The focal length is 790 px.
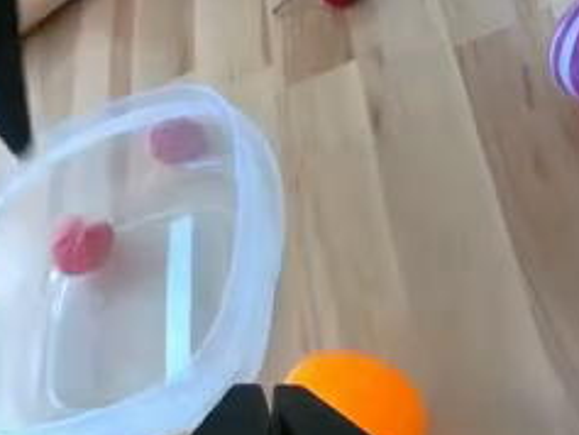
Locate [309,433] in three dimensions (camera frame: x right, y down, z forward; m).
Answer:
(0.002, 0.024, 0.086)

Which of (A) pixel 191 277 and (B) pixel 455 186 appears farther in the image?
(A) pixel 191 277

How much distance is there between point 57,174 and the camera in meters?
0.440

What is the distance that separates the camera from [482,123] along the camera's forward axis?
338 millimetres

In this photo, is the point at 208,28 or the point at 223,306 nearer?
the point at 223,306

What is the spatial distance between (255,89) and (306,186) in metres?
0.075

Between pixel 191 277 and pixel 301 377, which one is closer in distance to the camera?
pixel 301 377

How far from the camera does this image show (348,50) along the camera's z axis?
15.56 inches

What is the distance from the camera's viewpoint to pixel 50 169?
1.458 ft

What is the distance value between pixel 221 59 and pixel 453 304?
202mm

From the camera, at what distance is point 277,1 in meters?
0.438

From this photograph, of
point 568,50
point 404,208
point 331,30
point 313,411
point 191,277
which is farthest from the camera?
point 331,30

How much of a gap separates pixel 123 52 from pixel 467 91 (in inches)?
8.77

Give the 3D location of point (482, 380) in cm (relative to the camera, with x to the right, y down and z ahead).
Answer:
(6.6, 5.7, 27.9)

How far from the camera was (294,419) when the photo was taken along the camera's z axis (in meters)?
0.091

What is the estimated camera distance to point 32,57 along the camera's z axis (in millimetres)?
528

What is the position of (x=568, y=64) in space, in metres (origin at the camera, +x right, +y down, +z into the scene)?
(0.101, -0.055, 0.306)

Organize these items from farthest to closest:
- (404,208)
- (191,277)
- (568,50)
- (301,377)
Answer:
(191,277) → (404,208) → (568,50) → (301,377)

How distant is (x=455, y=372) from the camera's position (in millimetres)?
285

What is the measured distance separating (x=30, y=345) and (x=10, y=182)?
0.381 ft

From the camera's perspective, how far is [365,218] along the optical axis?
1.106 ft

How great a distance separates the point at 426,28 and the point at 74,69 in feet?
0.747

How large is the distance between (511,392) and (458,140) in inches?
4.43
